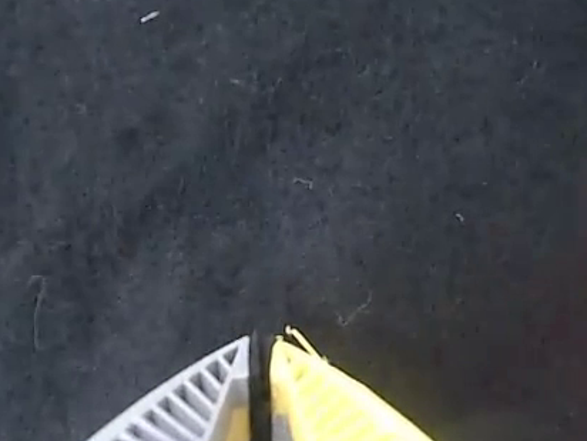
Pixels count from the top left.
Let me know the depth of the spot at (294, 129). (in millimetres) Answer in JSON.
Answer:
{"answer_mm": 142}
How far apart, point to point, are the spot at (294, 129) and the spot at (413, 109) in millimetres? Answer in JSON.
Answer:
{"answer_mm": 27}
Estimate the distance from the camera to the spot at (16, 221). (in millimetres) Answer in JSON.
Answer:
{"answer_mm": 138}
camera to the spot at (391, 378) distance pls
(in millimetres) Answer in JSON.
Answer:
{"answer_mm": 133}
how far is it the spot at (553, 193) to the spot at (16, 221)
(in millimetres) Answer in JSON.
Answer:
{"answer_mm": 115}
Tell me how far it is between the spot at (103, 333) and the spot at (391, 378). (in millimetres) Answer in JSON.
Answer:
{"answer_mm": 61}
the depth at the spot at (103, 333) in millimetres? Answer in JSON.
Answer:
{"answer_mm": 134}
